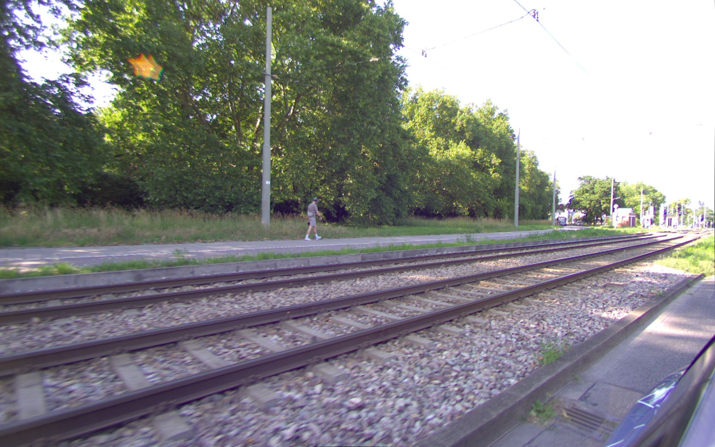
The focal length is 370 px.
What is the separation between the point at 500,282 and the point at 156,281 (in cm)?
705

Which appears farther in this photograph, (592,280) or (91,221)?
(91,221)

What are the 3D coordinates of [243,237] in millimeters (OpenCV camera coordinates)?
(-4107, 668, 13905)

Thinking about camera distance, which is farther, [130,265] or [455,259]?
[455,259]

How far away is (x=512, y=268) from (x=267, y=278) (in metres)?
6.30

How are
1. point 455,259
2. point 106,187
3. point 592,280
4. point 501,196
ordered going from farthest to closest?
point 501,196 > point 106,187 > point 455,259 > point 592,280

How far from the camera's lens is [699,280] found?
9.45 m

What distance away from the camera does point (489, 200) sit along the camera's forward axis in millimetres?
54881

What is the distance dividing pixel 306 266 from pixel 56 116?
1642 cm

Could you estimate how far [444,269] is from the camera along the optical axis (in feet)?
31.6

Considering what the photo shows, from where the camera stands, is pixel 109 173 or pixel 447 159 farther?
pixel 447 159

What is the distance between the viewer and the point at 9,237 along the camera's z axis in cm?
980

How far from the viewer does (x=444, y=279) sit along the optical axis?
8394 mm

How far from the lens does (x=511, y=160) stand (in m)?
63.6

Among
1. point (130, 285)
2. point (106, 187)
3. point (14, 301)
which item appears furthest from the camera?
point (106, 187)

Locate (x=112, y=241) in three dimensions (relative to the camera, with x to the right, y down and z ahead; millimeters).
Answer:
(-7286, 641, 11210)

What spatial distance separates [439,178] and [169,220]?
45436 millimetres

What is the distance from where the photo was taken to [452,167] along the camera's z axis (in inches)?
1968

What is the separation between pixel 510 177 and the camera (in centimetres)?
6276

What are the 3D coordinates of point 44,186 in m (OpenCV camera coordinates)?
(-14.25, -1.44, 17.07)

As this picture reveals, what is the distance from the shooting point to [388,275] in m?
8.18

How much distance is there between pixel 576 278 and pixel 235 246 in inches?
379

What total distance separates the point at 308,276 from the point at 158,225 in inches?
326
